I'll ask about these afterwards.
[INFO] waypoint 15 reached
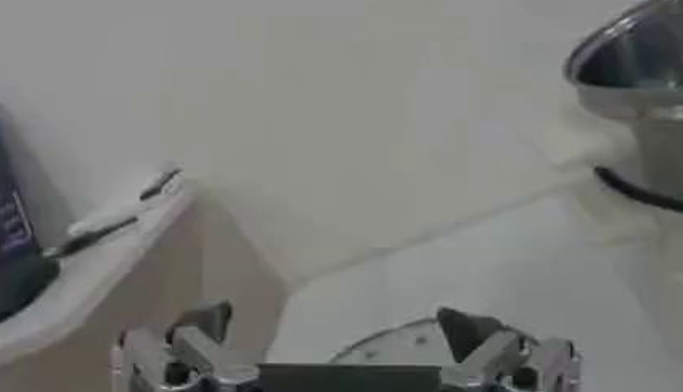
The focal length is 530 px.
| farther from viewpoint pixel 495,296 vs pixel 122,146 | pixel 122,146 |
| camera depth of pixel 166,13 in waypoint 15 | 686mm |
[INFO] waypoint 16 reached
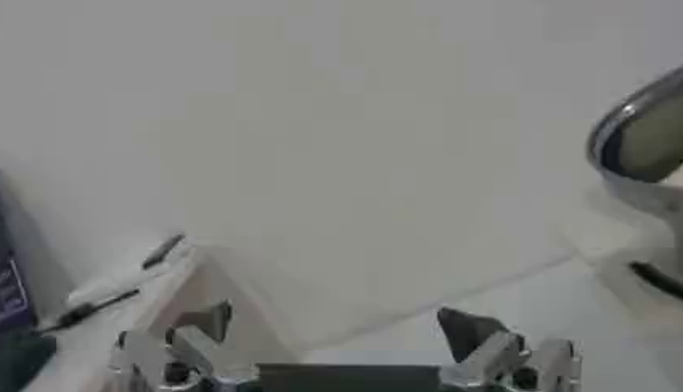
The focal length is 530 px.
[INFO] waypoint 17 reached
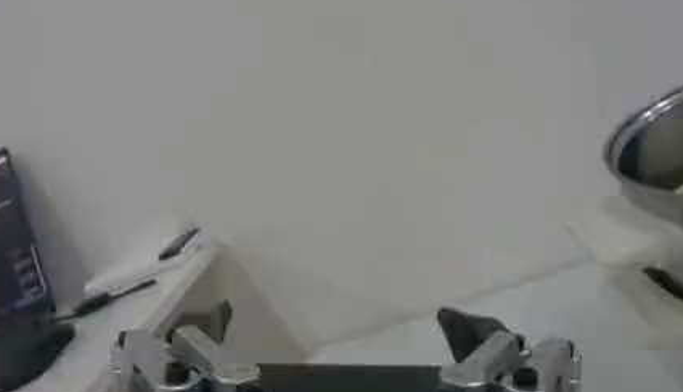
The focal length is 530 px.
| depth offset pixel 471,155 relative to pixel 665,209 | 365mm |
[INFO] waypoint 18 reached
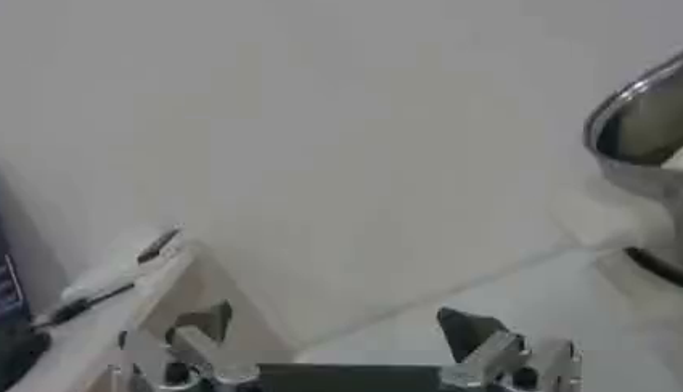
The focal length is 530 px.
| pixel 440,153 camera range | 664mm |
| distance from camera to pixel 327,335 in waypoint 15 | 652mm |
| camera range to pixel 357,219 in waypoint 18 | 707mm |
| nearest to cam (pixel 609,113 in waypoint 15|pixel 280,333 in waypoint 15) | pixel 609,113 in waypoint 15 |
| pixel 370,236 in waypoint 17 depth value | 725mm |
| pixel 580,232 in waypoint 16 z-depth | 332mm |
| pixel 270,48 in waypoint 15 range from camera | 684mm |
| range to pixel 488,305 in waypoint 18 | 650mm |
